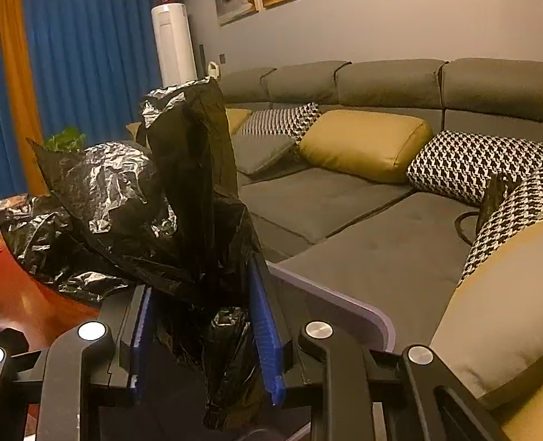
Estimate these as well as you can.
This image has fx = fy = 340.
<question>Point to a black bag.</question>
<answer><149, 203></answer>
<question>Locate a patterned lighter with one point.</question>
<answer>I can't find the patterned lighter in this picture.</answer>
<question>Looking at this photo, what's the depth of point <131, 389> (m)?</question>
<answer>0.063 m or so.</answer>
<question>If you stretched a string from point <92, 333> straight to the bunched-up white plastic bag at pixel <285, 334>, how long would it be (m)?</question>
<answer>I can't tell, because I don't see any bunched-up white plastic bag.</answer>
